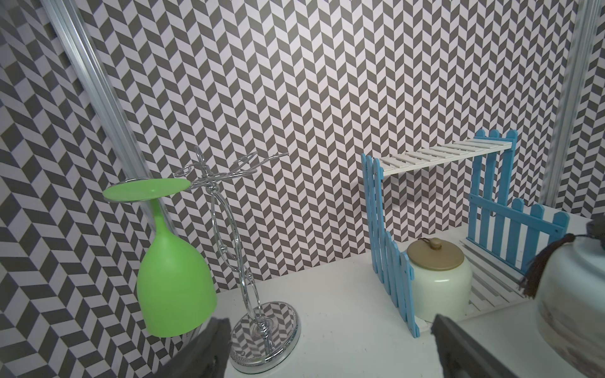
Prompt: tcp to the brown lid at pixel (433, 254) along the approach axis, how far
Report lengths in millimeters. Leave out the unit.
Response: 251

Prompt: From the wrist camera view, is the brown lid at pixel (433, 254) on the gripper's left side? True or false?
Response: False

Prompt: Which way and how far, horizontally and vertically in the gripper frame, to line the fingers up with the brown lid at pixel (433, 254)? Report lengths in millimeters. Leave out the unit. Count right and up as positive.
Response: 210, -170

